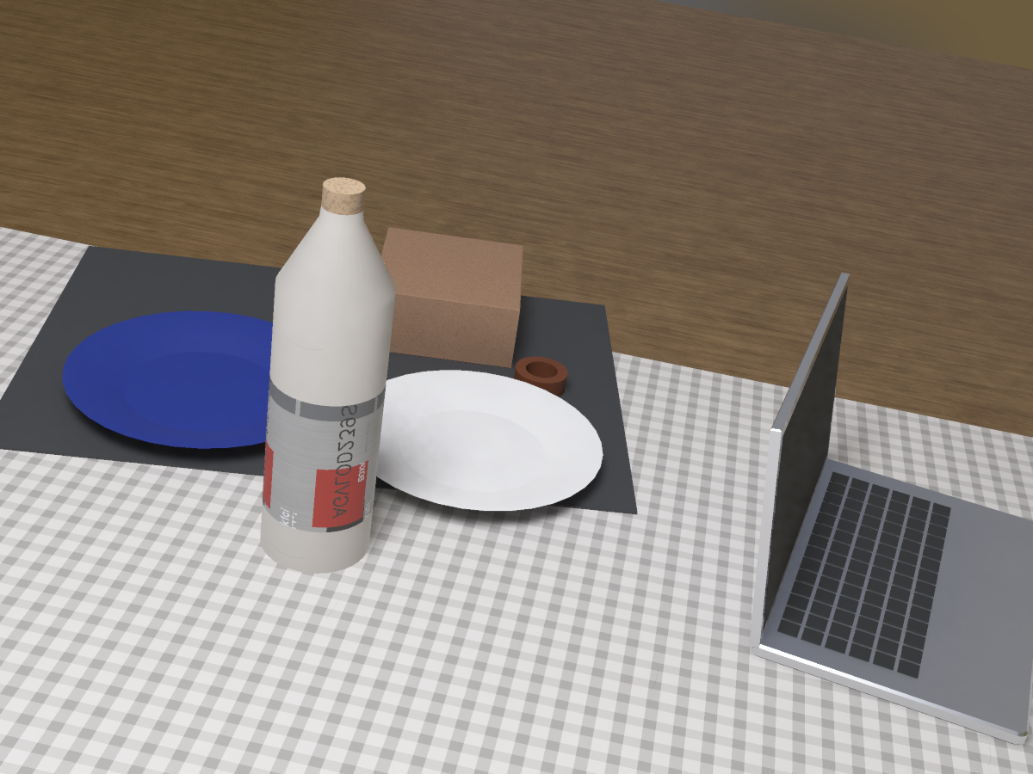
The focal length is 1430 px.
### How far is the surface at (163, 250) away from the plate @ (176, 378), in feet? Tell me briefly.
Just about 6.1 feet.

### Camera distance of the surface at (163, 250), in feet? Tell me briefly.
About 10.3 feet from the camera.

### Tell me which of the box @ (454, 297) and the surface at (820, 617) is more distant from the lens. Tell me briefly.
I think the box @ (454, 297).

